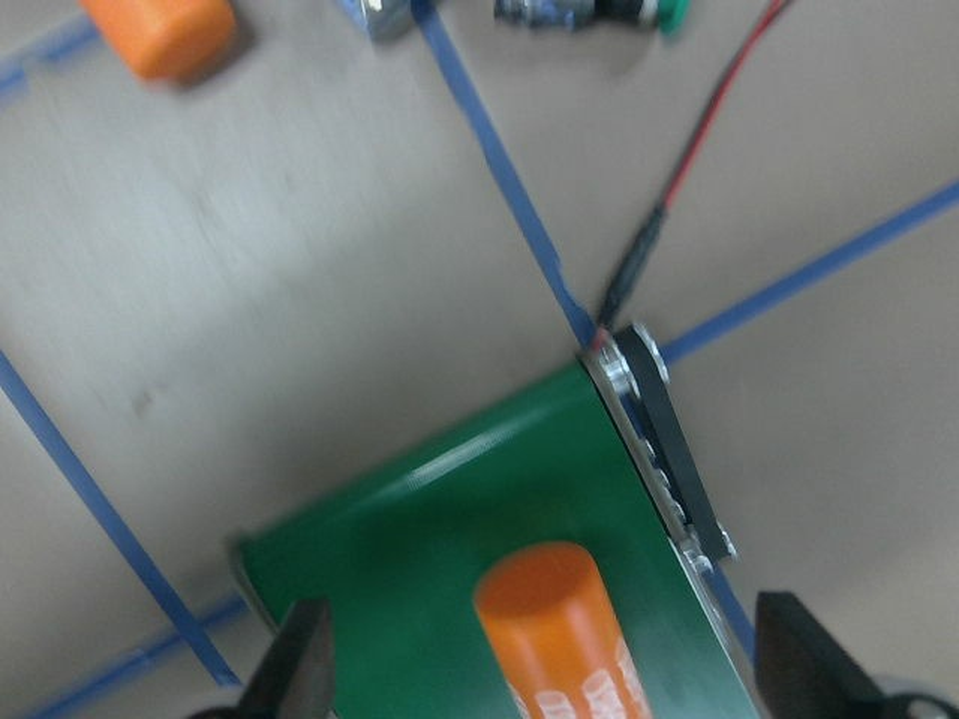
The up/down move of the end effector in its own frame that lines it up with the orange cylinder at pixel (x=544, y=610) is 3.7 cm down.
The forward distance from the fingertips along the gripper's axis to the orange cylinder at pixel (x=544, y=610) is 7.6 cm.
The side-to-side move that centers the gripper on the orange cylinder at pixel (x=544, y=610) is 0.8 cm right.
